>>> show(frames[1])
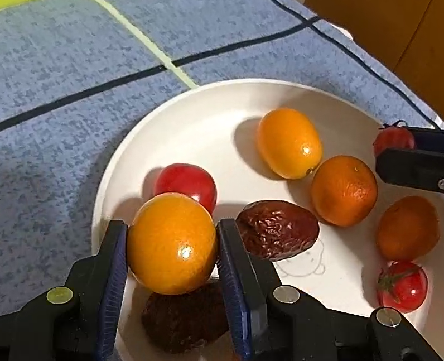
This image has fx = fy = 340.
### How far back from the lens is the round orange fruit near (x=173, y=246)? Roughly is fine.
10 cm

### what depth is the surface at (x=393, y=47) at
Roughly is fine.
85 cm

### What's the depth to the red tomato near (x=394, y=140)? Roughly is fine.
16 cm

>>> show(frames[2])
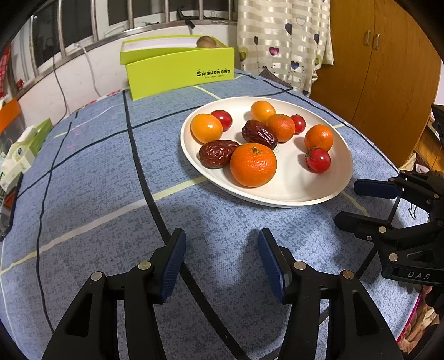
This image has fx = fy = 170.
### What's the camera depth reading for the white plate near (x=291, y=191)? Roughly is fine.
15 cm

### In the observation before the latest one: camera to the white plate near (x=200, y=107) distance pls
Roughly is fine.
18 cm

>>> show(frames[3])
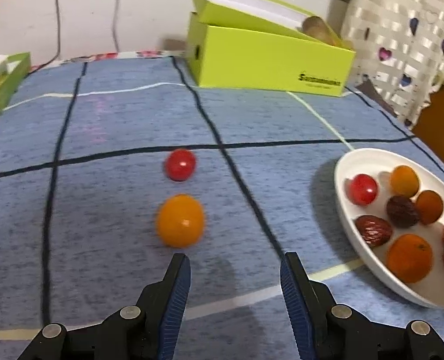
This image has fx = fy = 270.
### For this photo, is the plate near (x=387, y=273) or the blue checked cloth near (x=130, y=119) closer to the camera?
the plate

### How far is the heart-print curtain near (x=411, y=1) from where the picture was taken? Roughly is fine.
52 cm

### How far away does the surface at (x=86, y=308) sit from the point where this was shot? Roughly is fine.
13 cm

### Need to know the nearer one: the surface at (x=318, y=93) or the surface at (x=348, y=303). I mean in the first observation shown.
the surface at (x=348, y=303)

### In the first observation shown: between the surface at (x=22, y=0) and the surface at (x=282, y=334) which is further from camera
the surface at (x=22, y=0)

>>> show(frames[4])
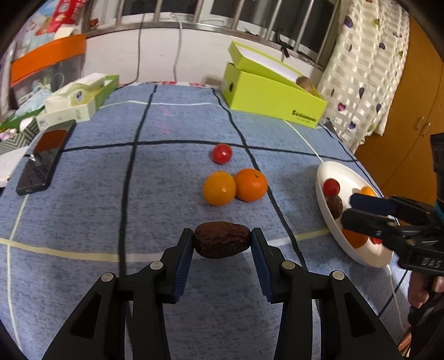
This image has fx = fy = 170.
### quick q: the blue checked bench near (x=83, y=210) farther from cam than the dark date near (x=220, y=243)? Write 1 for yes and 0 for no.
1

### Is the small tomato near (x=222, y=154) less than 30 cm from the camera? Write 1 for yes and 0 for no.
1

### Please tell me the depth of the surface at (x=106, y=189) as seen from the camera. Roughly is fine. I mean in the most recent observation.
15 cm

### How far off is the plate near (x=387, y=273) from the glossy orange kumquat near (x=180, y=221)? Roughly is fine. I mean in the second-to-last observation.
14 cm

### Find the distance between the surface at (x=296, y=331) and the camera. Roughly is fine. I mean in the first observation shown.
7 cm

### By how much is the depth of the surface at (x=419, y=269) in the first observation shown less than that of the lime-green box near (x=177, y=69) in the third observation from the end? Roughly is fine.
17 cm

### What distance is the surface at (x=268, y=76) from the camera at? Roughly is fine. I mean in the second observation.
59 cm

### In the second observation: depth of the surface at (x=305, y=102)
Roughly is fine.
29 cm

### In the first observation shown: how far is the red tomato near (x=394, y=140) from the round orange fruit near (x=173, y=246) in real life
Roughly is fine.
13 cm

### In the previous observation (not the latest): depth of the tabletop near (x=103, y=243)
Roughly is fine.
17 cm

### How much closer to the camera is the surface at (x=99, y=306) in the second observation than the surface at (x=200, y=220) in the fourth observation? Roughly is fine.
11 cm

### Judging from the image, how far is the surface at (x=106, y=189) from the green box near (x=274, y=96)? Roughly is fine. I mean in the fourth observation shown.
38 cm

